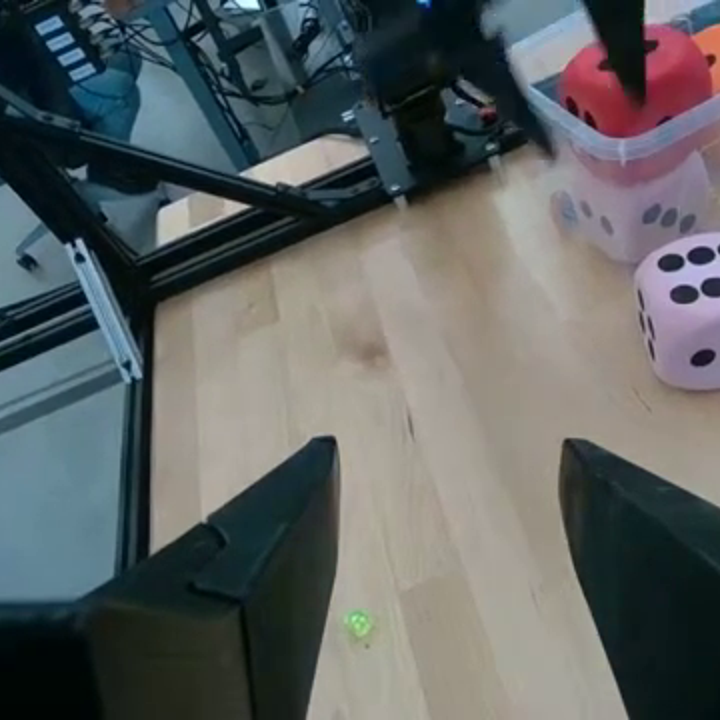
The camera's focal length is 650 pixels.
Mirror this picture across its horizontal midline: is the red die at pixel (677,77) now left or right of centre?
right

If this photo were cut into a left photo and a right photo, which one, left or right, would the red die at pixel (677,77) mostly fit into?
right

